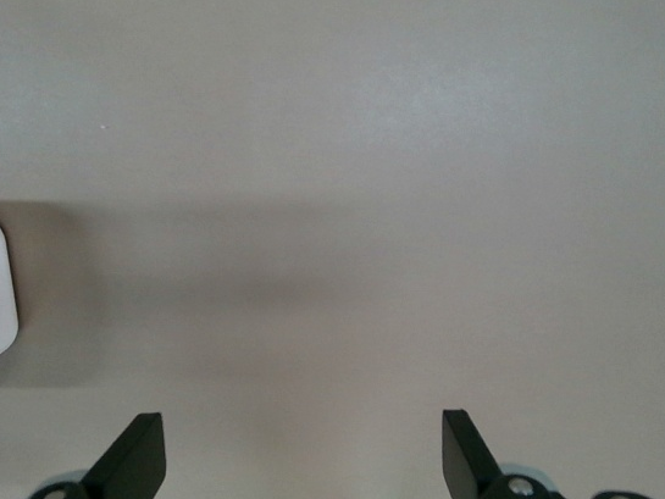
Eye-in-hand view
Work out how much farther the spot at column 309, row 395 lies from the camera than the spot at column 608, row 99 does.

Approximately 10.5 cm.

For this image, determine the depth of the spot at column 558, row 348.

Approximately 60.4 cm.

Let me know the depth of the spot at column 594, row 380.

Approximately 61.2 cm.

Checking: how far is the spot at column 319, row 332 from my camera right now?

Approximately 61.6 cm.

